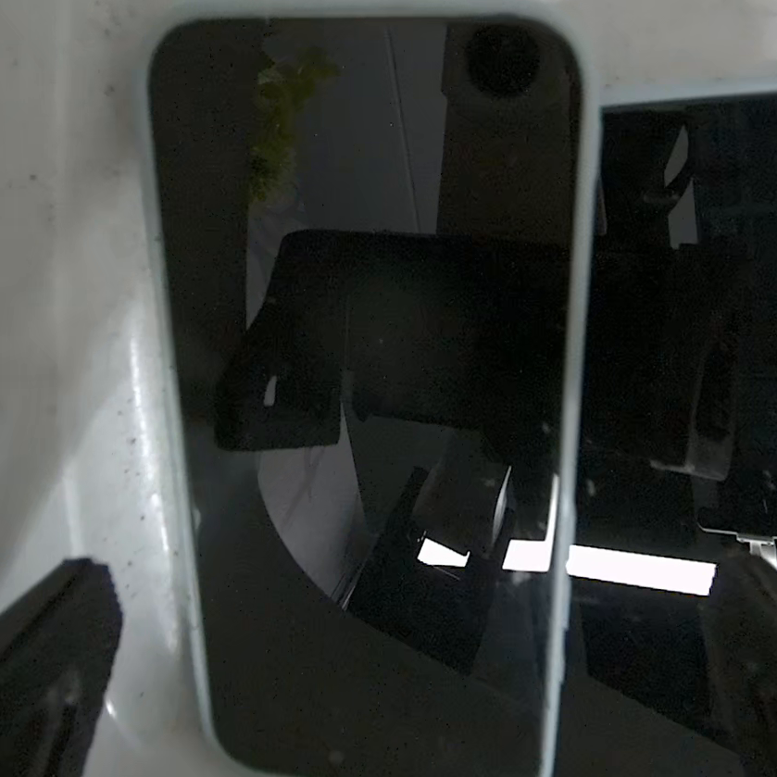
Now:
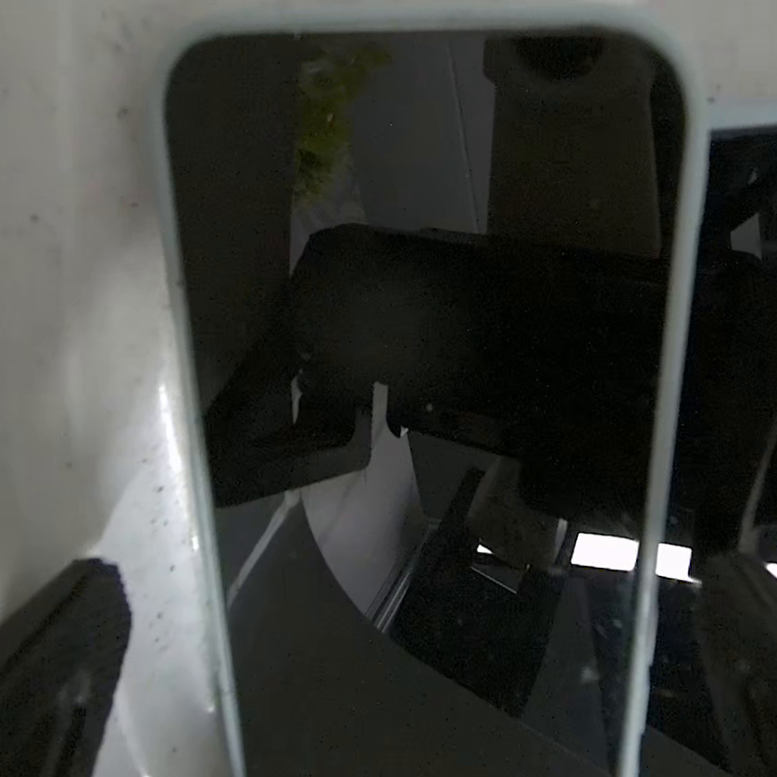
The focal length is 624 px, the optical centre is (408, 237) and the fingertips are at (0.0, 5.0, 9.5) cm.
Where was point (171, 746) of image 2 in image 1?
[138, 692]
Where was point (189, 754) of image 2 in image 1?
[155, 699]
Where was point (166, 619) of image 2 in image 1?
[136, 567]
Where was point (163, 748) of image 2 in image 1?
[130, 694]
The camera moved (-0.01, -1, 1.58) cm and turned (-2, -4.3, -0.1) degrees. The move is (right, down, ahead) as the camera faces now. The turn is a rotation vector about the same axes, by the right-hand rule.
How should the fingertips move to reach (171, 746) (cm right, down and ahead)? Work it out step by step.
Match in image 1: (138, 692)
Lens distortion: small
Corrected for the turn = (138, 692) rotated by (2, 4.3, 0.1) degrees = (197, 647)
Disparity in y = 647 - 746 = -99 px
Pixels from centre = 647 - 237 = 410 px
Depth = (focal length × move down - pixels from centre × move ahead) / disparity = (624 × (-1) - 410 × 1.58) / (-99) = (-624 - 647.8) / (-99) = -1271.8 / (-99) = 12.8 cm
Right of the camera ≈ -4.9 cm
Down from the camera ≈ 9.8 cm
Offset = (right, down, depth) - fingertips = (-4.9, 9.8, 12.8) - (0.0, 5.0, 9.5) = (-4.9, 4.8, 3.3) cm
Between the fingers? no
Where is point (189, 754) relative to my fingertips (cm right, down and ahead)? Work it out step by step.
Match in image 1: (155, 699)
Lens distortion: small
Corrected for the turn = (155, 699) rotated by (2, 4.3, 0.1) degrees = (213, 654)
Disparity in y = 654 - 754 = -100 px
Pixels from centre = 654 - 237 = 417 px
Depth = (focal length × move down - pixels from centre × move ahead) / disparity = (624 × (-1) - 417 × 1.58) / (-100) = (-624 - 658.86) / (-100) = -1282.86 / (-100) = 12.8 cm
Right of the camera ≈ -4.5 cm
Down from the camera ≈ 10.0 cm
Offset = (right, down, depth) - fingertips = (-4.5, 10.0, 12.8) - (0.0, 5.0, 9.5) = (-4.5, 5.0, 3.3) cm
Between the fingers? no
